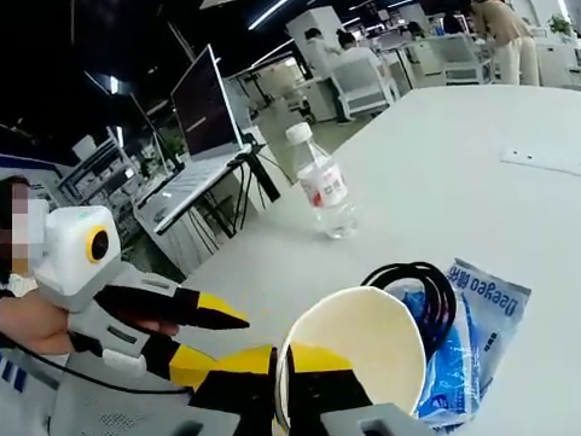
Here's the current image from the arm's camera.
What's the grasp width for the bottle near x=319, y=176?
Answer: My estimate is 5.4 cm.
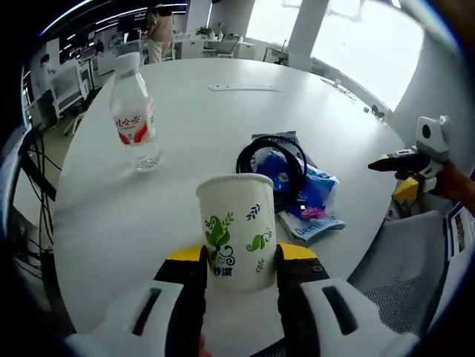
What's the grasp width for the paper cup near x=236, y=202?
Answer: My estimate is 4.9 cm.
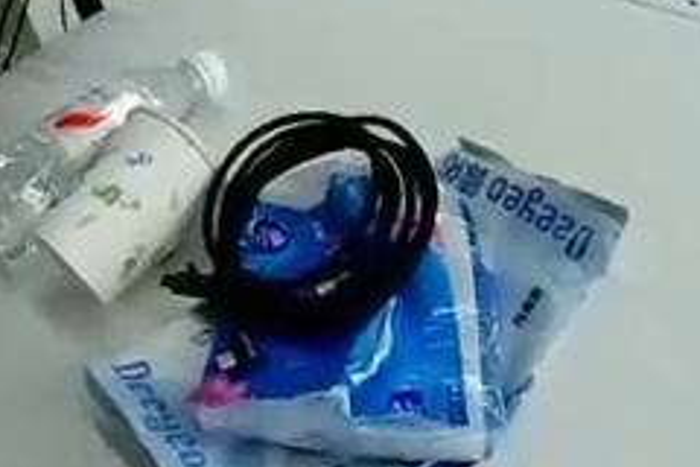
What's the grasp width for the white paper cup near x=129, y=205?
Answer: My estimate is 5.2 cm.
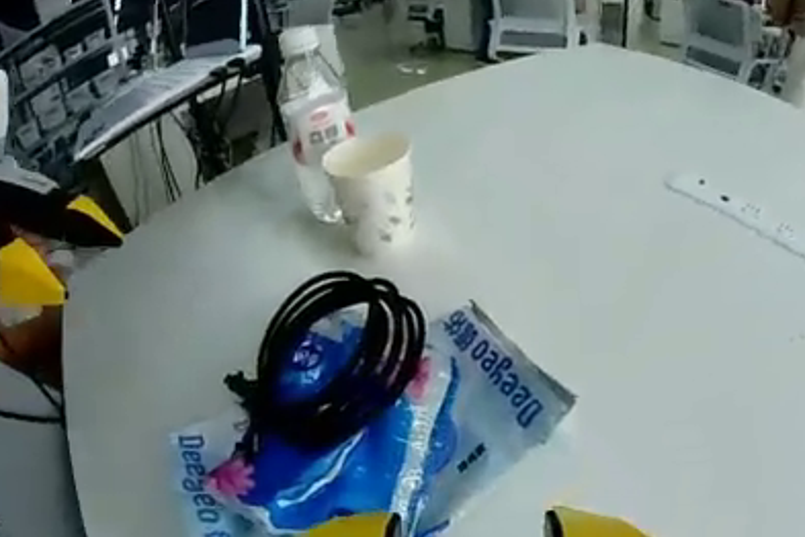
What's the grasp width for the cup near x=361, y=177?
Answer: My estimate is 5.2 cm.
